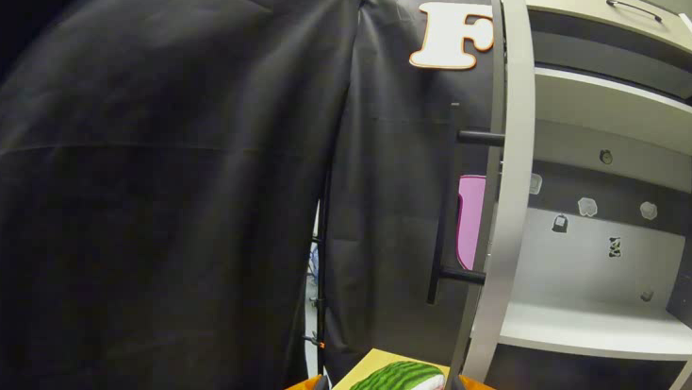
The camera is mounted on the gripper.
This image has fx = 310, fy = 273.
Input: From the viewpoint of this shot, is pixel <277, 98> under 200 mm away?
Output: no
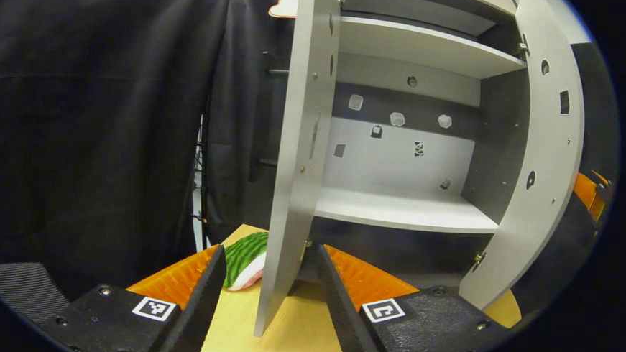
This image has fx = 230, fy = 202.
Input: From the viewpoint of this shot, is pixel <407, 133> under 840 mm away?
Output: yes
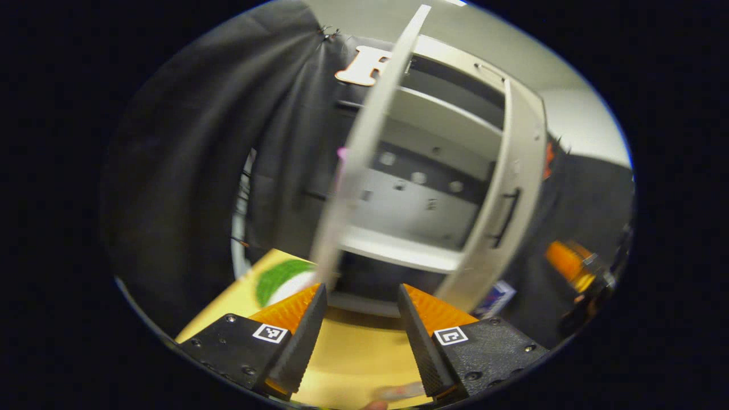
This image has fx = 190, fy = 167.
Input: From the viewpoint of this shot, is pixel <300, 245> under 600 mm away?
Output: no
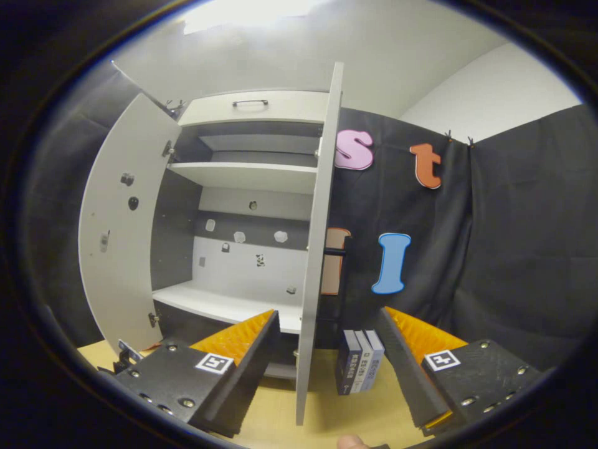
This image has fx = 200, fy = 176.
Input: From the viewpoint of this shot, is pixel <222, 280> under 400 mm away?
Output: no
